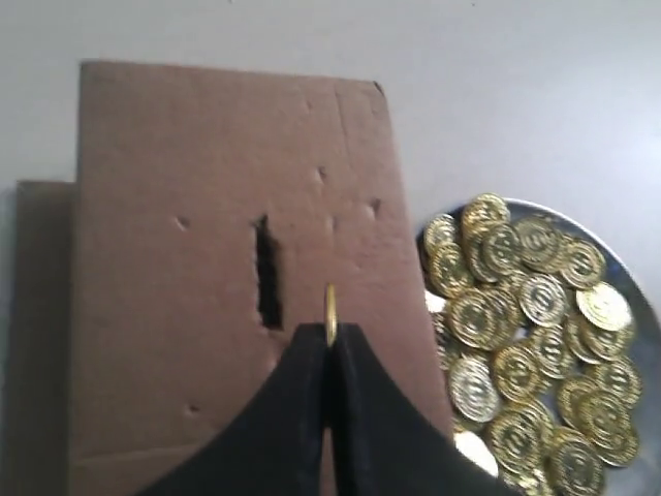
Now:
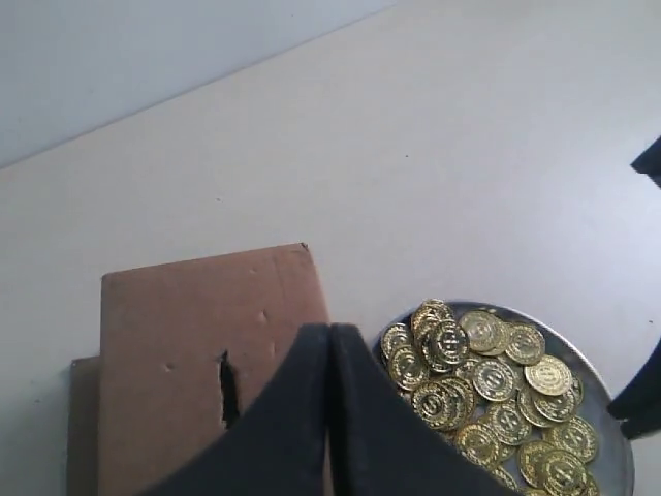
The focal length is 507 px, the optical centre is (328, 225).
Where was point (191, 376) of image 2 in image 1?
[213, 241]
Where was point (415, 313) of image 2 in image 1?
[468, 206]
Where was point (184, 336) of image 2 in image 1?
[205, 181]
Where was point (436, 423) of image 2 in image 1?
[475, 340]
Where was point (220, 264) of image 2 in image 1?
[262, 86]
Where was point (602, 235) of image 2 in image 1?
out of view
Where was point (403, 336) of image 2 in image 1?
[449, 231]
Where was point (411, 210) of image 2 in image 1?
[471, 81]
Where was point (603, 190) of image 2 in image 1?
out of view
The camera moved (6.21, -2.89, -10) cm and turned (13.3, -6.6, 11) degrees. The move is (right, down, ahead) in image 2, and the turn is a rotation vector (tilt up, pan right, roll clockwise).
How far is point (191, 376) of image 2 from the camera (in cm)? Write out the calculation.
In image 1: (213, 241)
Lens distortion: small
With the camera's turn undone = (213, 241) rotated by (-13.3, 6.6, -11) degrees = (286, 377)
Disparity in x = 286 - 191 = 95 px
Pixels from centre = 286 - 328 = -42 px
Depth = (focal length * move right - pixels from centre * move ahead) / disparity = (507 * 6.21 - (-42) * (-10)) / 95 = (3148.47 - 420) / 95 = 2728.47 / 95 = 28.7 cm
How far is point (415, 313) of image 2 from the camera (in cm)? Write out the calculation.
In image 1: (468, 206)
Lens distortion: small
With the camera's turn undone = (468, 206) rotated by (-13.3, 6.6, -11) degrees = (540, 292)
Disparity in x = 540 - 415 = 125 px
Pixels from centre = 540 - 328 = 212 px
Depth = (focal length * move right - pixels from centre * move ahead) / disparity = (507 * 6.21 - 212 * (-10)) / 125 = (3148.47 - (-2120)) / 125 = 5268.47 / 125 = 42.1 cm
